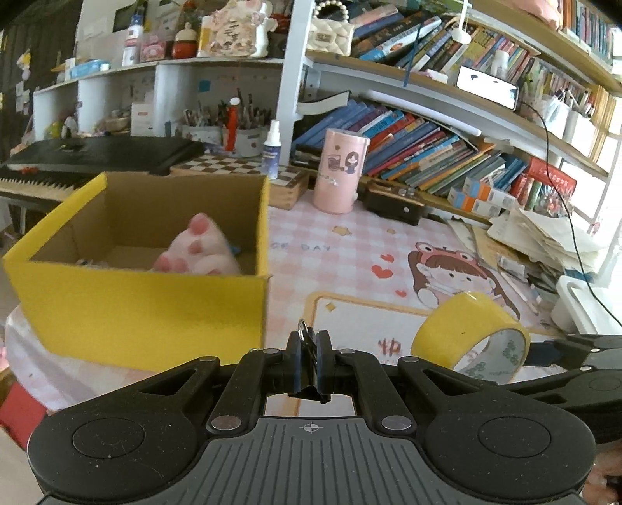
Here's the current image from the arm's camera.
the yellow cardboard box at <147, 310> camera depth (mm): 177
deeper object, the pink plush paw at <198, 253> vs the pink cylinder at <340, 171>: pink cylinder
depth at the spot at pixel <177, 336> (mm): 195
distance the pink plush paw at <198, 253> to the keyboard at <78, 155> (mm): 721
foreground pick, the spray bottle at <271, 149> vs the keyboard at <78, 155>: spray bottle
